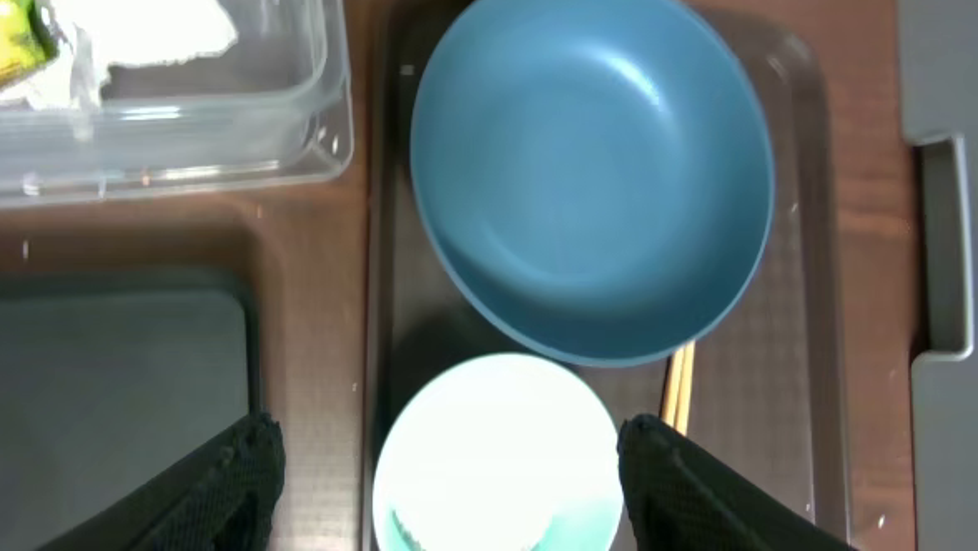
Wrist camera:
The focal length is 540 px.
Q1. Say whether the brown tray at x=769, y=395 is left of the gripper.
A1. No.

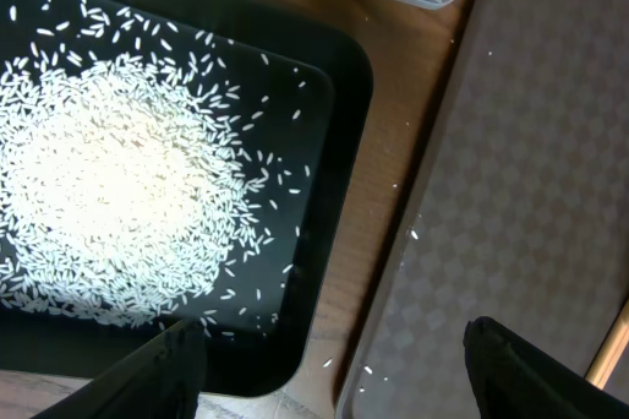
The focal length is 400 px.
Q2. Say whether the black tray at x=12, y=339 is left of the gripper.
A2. Yes.

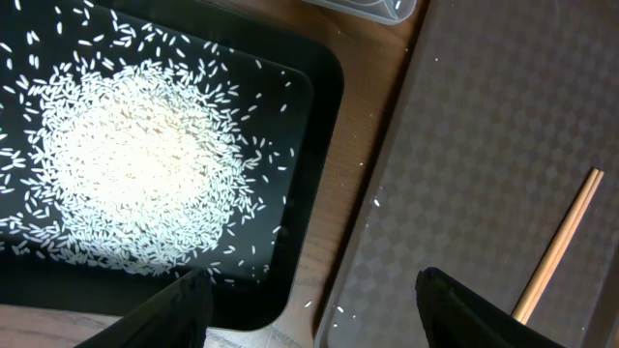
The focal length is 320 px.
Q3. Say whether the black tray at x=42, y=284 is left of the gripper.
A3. Yes.

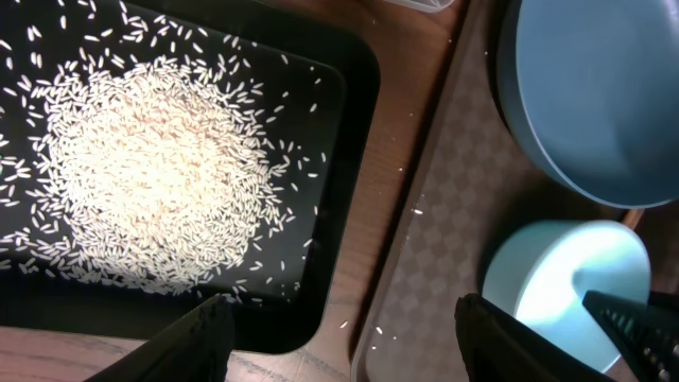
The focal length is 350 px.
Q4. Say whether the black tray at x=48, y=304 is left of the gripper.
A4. Yes.

